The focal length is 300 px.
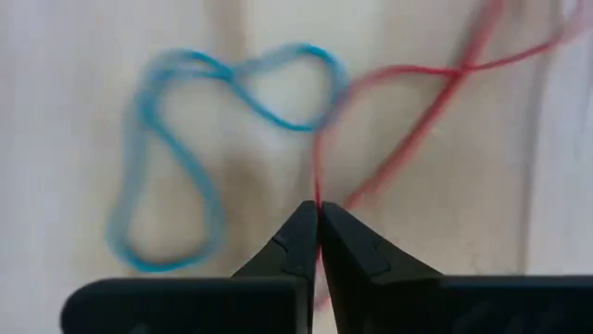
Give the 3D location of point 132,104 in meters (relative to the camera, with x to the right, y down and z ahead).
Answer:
(-0.062, -0.024, 0.114)

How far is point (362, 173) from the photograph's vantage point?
11.0 centimetres

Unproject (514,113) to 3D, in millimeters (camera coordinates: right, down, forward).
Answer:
(76, -18, 102)

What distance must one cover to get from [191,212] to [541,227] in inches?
5.13

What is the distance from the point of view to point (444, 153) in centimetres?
10.6

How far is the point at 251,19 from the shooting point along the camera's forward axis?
10.6 cm

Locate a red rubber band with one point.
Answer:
(423, 122)

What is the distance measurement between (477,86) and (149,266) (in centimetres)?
14.2

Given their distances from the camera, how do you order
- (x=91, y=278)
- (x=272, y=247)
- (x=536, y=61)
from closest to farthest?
(x=272, y=247), (x=536, y=61), (x=91, y=278)

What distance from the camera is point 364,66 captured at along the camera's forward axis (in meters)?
0.105

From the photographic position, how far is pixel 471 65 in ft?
0.333

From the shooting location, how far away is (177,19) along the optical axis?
108mm

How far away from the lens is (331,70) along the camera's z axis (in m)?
0.106

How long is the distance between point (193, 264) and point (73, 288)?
56 millimetres

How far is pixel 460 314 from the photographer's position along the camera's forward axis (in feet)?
0.119

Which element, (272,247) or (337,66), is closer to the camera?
(272,247)

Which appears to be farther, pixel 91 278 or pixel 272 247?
pixel 91 278

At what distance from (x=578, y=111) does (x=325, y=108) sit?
0.280ft

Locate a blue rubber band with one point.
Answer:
[185, 159]
